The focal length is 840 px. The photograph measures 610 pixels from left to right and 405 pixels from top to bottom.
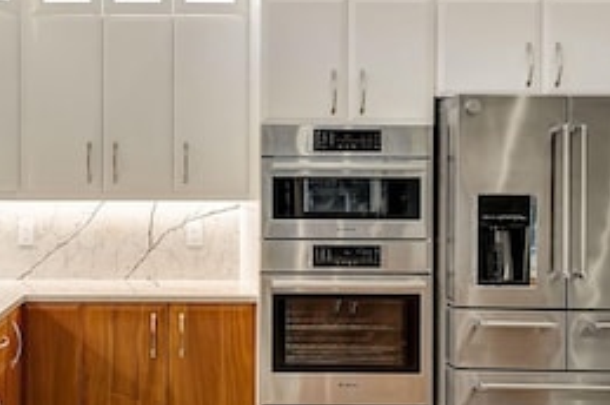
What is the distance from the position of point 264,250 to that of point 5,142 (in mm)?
1348

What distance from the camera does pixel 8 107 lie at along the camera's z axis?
384cm

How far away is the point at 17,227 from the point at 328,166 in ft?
5.51

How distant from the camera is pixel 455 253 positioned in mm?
3746

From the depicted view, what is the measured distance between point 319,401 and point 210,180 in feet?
3.74

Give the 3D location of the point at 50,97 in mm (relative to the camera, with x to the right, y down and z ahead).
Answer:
(-1228, -508, 3892)

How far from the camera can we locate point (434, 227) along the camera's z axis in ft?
12.6

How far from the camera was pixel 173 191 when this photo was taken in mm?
4009

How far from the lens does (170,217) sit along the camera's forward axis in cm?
437

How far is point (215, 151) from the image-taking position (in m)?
4.04

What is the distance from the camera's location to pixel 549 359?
378cm

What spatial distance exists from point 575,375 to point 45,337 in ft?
7.47

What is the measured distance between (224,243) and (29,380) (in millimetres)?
1286

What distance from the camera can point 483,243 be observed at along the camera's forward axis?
374 centimetres

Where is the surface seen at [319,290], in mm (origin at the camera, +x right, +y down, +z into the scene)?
(47, 386, 3746)

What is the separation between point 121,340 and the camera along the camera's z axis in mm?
3710

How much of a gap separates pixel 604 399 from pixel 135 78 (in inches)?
98.0

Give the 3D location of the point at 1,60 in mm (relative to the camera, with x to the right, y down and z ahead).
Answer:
(-1451, -685, 3810)
